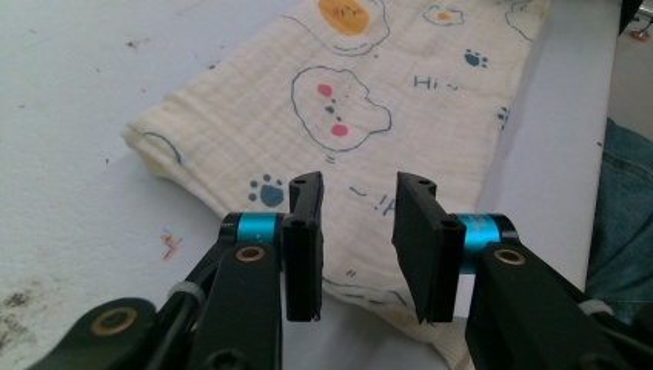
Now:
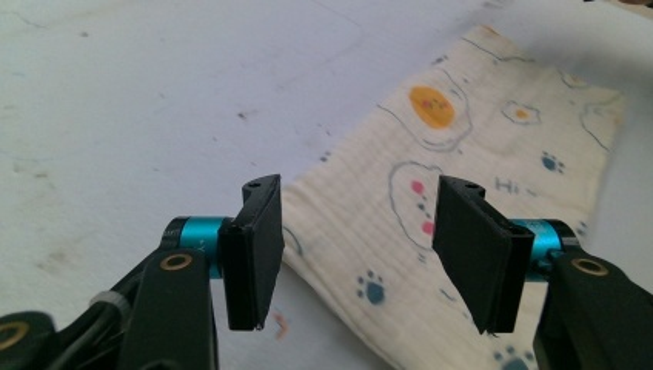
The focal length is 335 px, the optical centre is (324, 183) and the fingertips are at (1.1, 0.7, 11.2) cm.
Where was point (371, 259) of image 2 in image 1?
[269, 163]
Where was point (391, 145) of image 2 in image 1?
[294, 51]
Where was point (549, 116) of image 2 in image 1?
[473, 16]
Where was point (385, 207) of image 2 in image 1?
[286, 111]
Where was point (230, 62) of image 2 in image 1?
out of view
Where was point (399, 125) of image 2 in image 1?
[304, 31]
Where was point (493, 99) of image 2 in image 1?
[413, 4]
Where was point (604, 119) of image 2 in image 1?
[530, 14]
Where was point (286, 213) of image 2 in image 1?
[161, 120]
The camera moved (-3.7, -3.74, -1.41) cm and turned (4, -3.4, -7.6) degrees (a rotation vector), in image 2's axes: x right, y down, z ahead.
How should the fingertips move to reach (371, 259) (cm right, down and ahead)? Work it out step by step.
In image 1: (269, 163)
Lens distortion: small
With the camera's turn undone = (269, 163) rotated by (-4, 3.4, 7.6) degrees = (291, 181)
Parallax in x = 291 - 371 = -80 px
Pixels from centre = 291 - 324 = -33 px
Depth = (focal length * move right - pixels from centre * move ahead) / parallax = (335 * (-3.7) - (-33) * (-1.41)) / (-80) = (-1239.5 - 46.53) / (-80) = -1286.03 / (-80) = 16.1 cm
Right of the camera = (x - centre x) * depth / focal length = (371 - 324) * 16.1 / 335 = 2.3 cm
Down from the camera = (y - centre y) * depth / focal length = (259 - 183) * 16.1 / 335 = 3.7 cm
From the fingertips = (right, down, depth) - fingertips = (2.3, 3.7, 16.1) - (1.1, 0.7, 11.2) = (1.2, 3.0, 4.9) cm
If I closed now, would that point be between the fingertips? no
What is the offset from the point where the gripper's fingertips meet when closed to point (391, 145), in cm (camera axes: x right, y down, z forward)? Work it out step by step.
In image 1: (294, 51)
Lens distortion: small
With the camera's turn undone = (294, 51) rotated by (-4, 3.4, 7.6) degrees = (330, 76)
Parallax in y = 76 - 145 = -69 px
Pixels from centre = 76 - 183 = -107 px
Depth = (focal length * move down - pixels from centre * move ahead) / parallax = (335 * (-3.74) - (-107) * (-1.41)) / (-69) = (-1252.9 - 150.87) / (-69) = -1403.77 / (-69) = 20.3 cm
Right of the camera = (x - centre x) * depth / focal length = (391 - 324) * 20.3 / 335 = 4.1 cm
Down from the camera = (y - centre y) * depth / focal length = (145 - 183) * 20.3 / 335 = -2.3 cm
From the fingertips = (right, down, depth) - fingertips = (4.1, -2.3, 20.3) - (1.1, 0.7, 11.2) = (3.0, -3.0, 9.1) cm
If I closed now, would that point be between the fingertips? no
